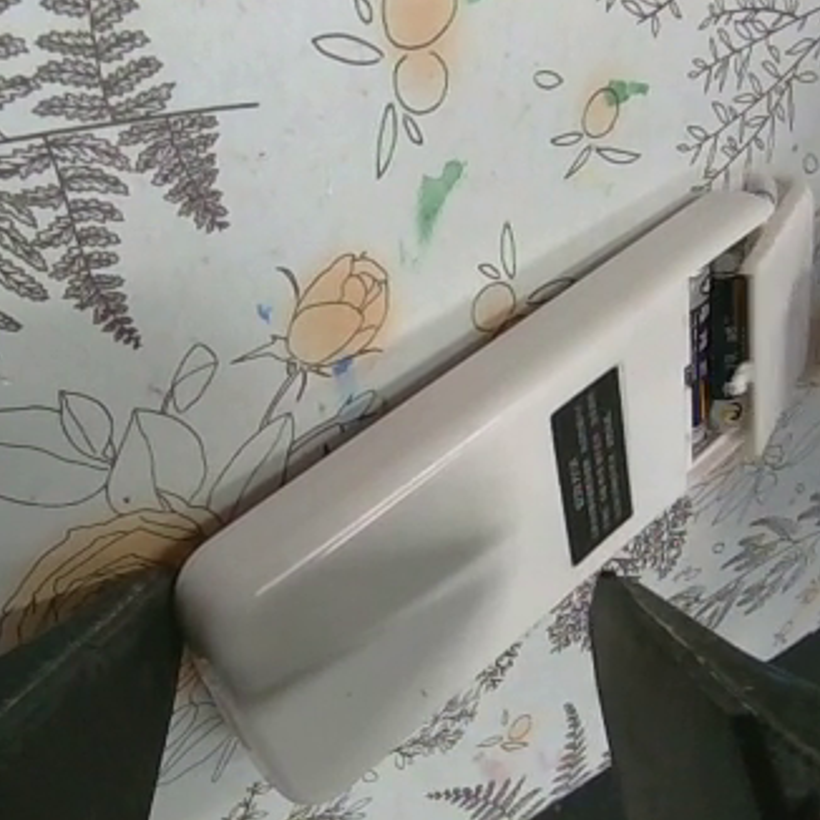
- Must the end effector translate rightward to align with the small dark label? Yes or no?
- yes
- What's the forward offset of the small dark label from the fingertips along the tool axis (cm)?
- Estimated 3.2 cm.
